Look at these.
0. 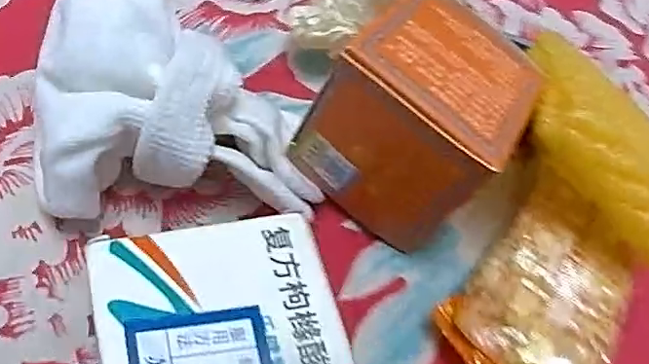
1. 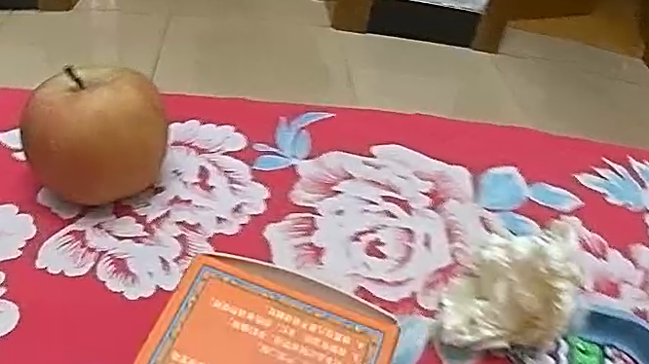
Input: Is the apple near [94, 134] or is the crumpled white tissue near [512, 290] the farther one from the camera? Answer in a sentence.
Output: It's the apple.
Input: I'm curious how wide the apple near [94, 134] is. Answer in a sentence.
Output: It measures about 68 millimetres.
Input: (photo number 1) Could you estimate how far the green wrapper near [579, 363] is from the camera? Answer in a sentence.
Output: Its depth is about 220 millimetres.
